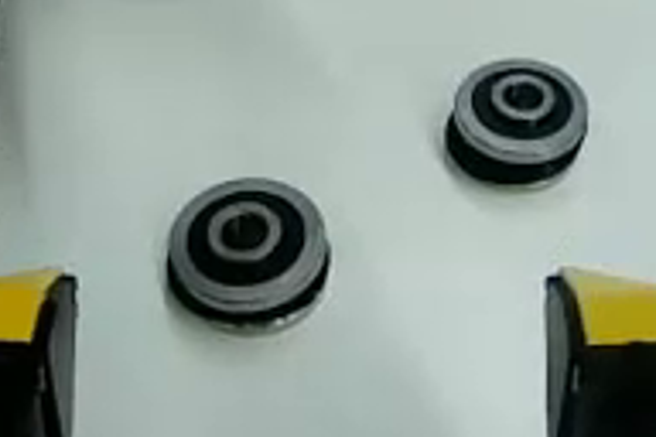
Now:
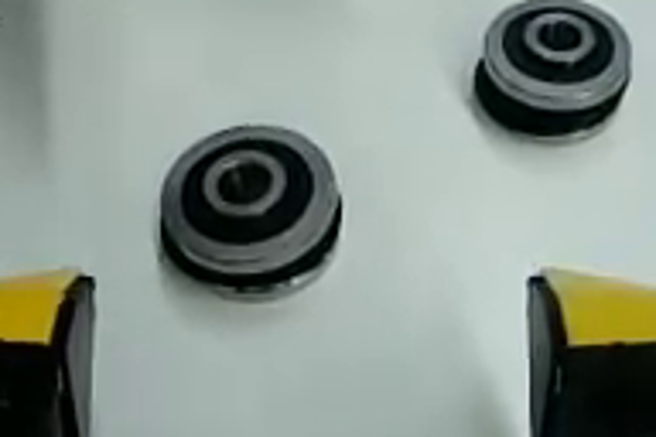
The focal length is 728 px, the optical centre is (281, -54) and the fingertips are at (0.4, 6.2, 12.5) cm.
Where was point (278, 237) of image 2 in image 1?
[274, 280]
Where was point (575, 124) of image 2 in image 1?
[538, 175]
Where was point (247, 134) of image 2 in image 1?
[246, 187]
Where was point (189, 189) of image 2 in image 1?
[194, 235]
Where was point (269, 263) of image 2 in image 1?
[266, 302]
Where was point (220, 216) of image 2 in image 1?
[221, 260]
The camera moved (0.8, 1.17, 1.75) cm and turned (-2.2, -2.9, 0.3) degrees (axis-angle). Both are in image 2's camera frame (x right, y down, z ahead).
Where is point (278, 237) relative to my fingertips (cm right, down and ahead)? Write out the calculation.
Match in image 1: (274, 280)
Lens distortion: large, but it mostly cancels out here
Without the rotation = (274, 280) rotated by (2.2, 2.9, -0.3) degrees = (312, 247)
Shift in x = 312 - 278 = 34 px
Pixels from centre = 312 - 281 = 31 px
Depth = (focal length * move right - pixels from centre * move ahead) / shift = (728 * 0.8 - 31 * 1.75) / 34 = (582.4 - 54.25) / 34 = 528.15 / 34 = 15.5 cm
Right of the camera: about -0.1 cm
Down from the camera: about 6.6 cm
From the fingertips = (right, down, depth) - fingertips = (-0.1, 6.6, 15.5) - (0.4, 6.2, 12.5) = (-0.5, 0.4, 3.0) cm
If I closed now, would that point be between the fingertips? no
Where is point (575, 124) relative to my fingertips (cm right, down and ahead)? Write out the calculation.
Match in image 1: (538, 175)
Lens distortion: too large to triangulate
Depth: about 17.8 cm
Right of the camera: about 7.8 cm
Down from the camera: about 4.7 cm
From the fingertips = (right, down, depth) - fingertips = (7.8, 4.7, 17.8) - (0.4, 6.2, 12.5) = (7.4, -1.5, 5.3) cm
If I closed now, would that point be between the fingertips? no
